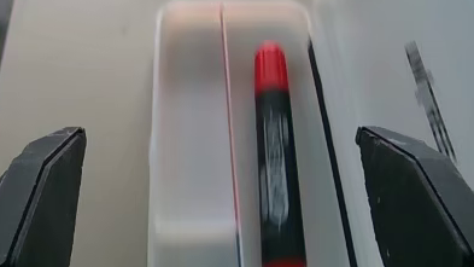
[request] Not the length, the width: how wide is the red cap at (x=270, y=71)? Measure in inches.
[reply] 0.6 inches
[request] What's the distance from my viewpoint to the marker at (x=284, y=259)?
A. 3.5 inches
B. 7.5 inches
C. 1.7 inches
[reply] B
